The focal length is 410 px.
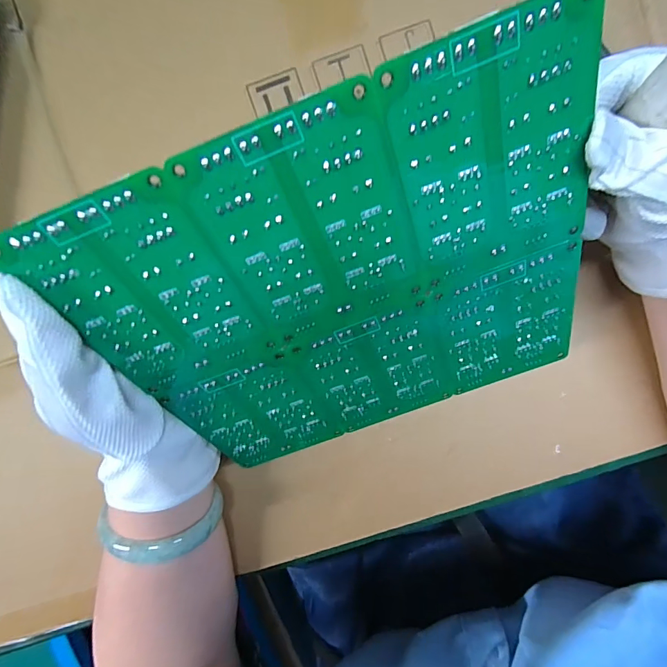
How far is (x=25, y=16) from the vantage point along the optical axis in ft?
1.02

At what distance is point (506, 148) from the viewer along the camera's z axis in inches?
5.67

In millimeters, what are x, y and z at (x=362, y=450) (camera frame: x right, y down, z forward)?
(21, 84, 286)

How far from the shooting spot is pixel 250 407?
0.718ft

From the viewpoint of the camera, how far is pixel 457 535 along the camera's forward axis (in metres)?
0.39

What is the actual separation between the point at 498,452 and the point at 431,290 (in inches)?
6.40

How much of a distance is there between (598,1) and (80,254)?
18.3 cm

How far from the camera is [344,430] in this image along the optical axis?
248 millimetres

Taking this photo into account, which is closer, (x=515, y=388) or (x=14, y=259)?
(x=14, y=259)

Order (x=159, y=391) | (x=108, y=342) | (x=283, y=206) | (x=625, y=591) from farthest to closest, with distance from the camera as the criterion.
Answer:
(x=625, y=591)
(x=159, y=391)
(x=108, y=342)
(x=283, y=206)

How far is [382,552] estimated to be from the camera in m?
0.40

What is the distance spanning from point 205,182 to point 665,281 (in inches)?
9.16

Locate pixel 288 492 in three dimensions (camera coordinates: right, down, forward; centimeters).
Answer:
(-3.2, 11.5, 29.0)

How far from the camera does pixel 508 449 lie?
28.2 cm

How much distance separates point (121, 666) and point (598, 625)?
28.7 centimetres

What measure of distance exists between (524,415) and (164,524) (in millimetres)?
246

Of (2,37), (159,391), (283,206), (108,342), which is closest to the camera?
(283,206)

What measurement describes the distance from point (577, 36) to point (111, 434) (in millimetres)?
226

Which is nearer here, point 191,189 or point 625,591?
point 191,189

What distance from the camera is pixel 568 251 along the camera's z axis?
177 millimetres

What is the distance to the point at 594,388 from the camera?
27.3 cm

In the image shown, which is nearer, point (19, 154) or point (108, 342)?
point (108, 342)

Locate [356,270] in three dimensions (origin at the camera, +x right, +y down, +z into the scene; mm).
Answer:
(10, -26, 170)
